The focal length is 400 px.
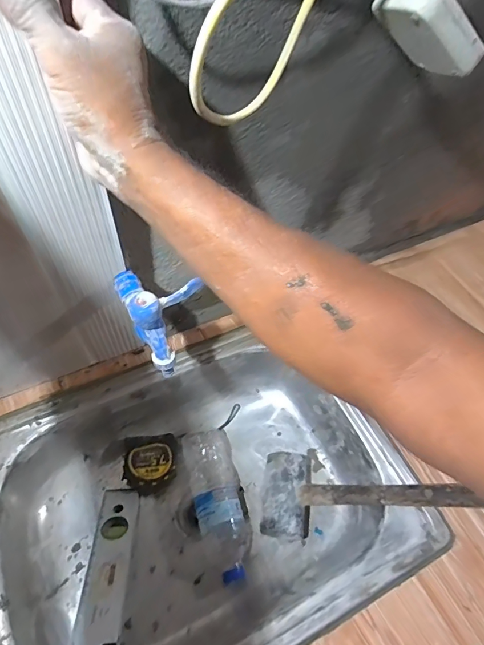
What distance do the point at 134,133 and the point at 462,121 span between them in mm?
555

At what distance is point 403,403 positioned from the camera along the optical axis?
0.258m

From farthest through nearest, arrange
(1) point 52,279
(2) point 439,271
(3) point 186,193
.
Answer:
(2) point 439,271, (1) point 52,279, (3) point 186,193

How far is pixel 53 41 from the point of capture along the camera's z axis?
23.0 cm

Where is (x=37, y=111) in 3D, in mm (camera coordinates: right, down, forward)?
(-149, -154, 293)

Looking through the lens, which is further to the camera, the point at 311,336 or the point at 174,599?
the point at 174,599

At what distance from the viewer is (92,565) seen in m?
0.509

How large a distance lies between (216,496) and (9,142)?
502 millimetres

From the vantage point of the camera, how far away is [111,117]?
0.811ft

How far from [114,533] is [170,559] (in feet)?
0.303

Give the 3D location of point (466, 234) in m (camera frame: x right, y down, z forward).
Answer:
(0.464, -0.182, 0.831)

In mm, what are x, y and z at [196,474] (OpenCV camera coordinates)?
(-72, 238, 631)

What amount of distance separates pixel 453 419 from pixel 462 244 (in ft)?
2.305

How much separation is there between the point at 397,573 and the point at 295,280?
416 millimetres

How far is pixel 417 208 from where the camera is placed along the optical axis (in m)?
0.721

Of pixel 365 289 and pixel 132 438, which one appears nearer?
pixel 365 289

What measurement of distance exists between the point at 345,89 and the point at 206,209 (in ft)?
1.014

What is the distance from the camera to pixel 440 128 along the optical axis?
1.940 ft

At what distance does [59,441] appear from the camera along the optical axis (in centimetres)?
62.2

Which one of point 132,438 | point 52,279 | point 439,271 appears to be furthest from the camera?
point 439,271

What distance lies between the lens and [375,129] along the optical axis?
0.543 m

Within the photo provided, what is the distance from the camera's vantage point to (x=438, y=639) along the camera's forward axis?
1.451 ft

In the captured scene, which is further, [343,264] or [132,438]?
[132,438]
